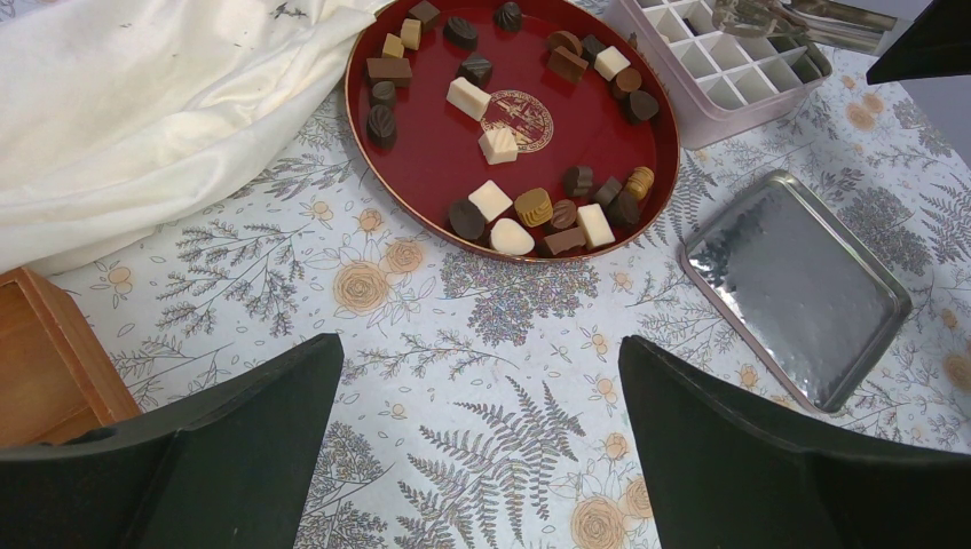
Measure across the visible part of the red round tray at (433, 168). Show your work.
True size ≈ 29.6 cm
Opposite edges: (353, 130), (676, 130)
Apparent size = 676 - 353 = 323 px
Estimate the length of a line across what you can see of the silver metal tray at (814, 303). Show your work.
True size ≈ 18.9 cm
Opposite edges: (726, 208), (872, 367)
Apparent size = √((872 - 726)² + (367 - 208)²) = 216 px
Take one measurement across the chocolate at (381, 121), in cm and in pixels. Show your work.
True size ≈ 3.4 cm
Opposite edges: (381, 105), (381, 146)
Apparent size = 146 - 105 = 41 px
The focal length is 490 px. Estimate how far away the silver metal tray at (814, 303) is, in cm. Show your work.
Distance = focal length × true size / apparent size = 490 × 18.9 / 216 = 42.9 cm
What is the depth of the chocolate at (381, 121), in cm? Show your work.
Distance = focal length × true size / apparent size = 490 × 3.4 / 41 = 40.6 cm
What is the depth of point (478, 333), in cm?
36.7
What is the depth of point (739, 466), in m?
0.080
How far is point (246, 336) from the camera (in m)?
0.329
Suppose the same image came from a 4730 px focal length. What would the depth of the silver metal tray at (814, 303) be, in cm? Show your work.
Distance = focal length × true size / apparent size = 4730 × 18.9 / 216 = 413.9 cm
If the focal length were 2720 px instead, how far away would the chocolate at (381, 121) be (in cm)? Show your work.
Distance = focal length × true size / apparent size = 2720 × 3.4 / 41 = 225.6 cm
